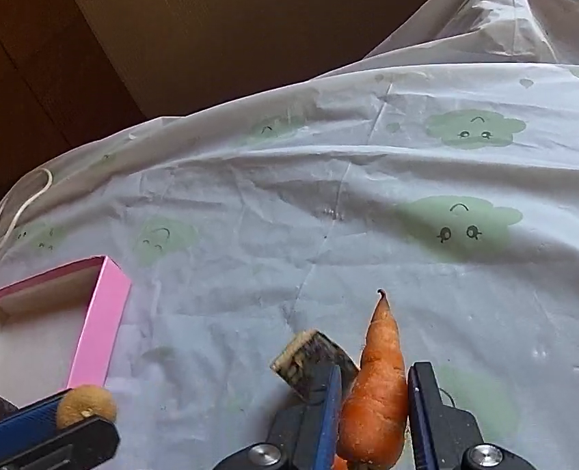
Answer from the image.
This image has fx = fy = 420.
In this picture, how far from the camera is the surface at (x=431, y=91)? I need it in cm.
Roughly 30.2 cm.
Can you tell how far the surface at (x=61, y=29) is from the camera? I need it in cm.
About 134.7 cm.
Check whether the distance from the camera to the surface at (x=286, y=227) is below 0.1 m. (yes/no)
no
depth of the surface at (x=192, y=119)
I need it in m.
It's roughly 0.397 m from the lens.
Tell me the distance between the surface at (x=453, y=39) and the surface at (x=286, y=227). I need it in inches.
That's roughly 12.6 in.
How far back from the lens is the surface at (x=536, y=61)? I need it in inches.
Roughly 14.6 in from the viewpoint.
